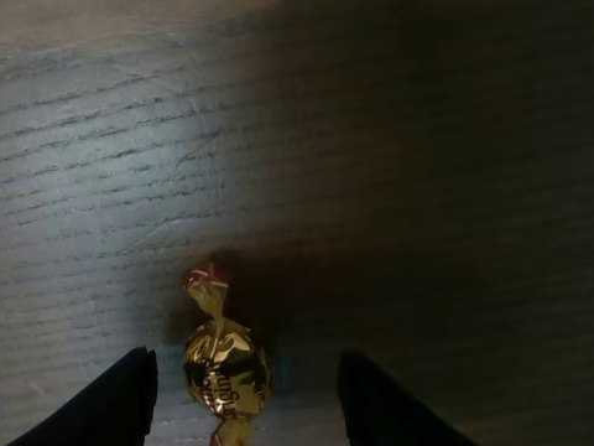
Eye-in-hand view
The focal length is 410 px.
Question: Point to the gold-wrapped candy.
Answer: (x=225, y=367)

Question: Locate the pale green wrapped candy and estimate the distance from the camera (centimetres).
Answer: Not found.

